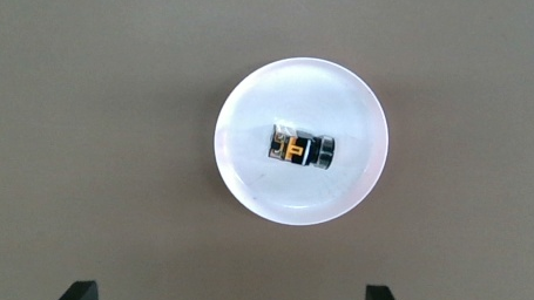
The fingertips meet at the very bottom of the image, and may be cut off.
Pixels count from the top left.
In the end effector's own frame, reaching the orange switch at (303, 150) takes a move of fifty-two millimetres right, four millimetres up and three hundred seven millimetres forward.
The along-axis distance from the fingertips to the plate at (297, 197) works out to three hundred forty-eight millimetres.
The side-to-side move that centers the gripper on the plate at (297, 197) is fifty millimetres right.
